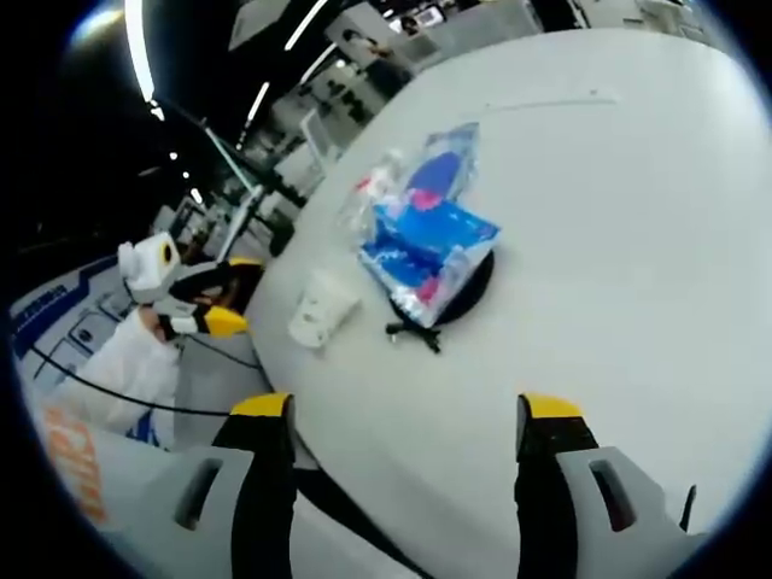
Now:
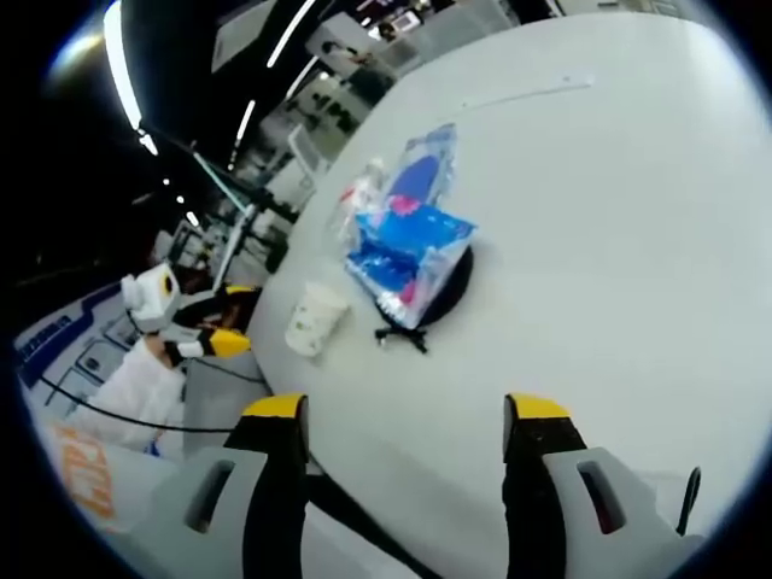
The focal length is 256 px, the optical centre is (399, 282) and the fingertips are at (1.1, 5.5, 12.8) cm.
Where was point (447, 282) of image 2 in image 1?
[468, 282]
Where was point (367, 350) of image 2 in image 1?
[376, 345]
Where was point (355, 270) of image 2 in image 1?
[369, 262]
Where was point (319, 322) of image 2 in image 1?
[328, 315]
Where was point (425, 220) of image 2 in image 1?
[447, 217]
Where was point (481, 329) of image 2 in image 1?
[498, 333]
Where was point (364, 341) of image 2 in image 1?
[374, 336]
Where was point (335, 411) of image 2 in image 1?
[338, 407]
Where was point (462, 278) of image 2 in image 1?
[482, 279]
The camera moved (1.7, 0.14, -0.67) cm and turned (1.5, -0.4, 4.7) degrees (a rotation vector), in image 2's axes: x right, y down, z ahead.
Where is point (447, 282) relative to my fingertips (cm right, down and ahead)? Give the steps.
Same point in image 1: (468, 282)
Lens distortion: small
Corrected for the turn = (468, 282) rotated by (-1.5, 0.4, -4.7) degrees = (470, 283)
Disparity in x = 470 - 447 = 23 px
Pixels from centre = 470 - 399 = 71 px
Depth = (focal length * move right - pixels from centre * move ahead) / disparity = (256 * 1.7 - 71 * (-0.67)) / 23 = (435.2 - (-47.57)) / 23 = 482.77 / 23 = 21.0 cm
Right of the camera = (x - centre x) * depth / focal length = (447 - 399) * 21.0 / 256 = 3.9 cm
Down from the camera = (y - centre y) * depth / focal length = (282 - 282) * 21.0 / 256 = 0.0 cm
Offset = (right, down, depth) - fingertips = (3.9, 0.0, 21.0) - (1.1, 5.5, 12.8) = (2.8, -5.5, 8.2) cm
Between the fingers? no
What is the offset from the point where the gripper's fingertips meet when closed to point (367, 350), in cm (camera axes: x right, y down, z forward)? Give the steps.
Same point in image 1: (376, 345)
Lens distortion: small
Corrected for the turn = (376, 345) rotated by (-1.5, 0.4, -4.7) degrees = (383, 354)
Disparity in x = 383 - 367 = 16 px
Pixels from centre = 383 - 399 = -16 px
Depth = (focal length * move right - pixels from centre * move ahead) / disparity = (256 * 1.7 - (-16) * (-0.67)) / 16 = (435.2 - 10.72) / 16 = 424.48 / 16 = 26.5 cm
Right of the camera ~ -3.5 cm
Down from the camera ~ 7.2 cm
Offset = (right, down, depth) - fingertips = (-3.5, 7.2, 26.5) - (1.1, 5.5, 12.8) = (-4.6, 1.7, 13.7) cm
Between the fingers? no
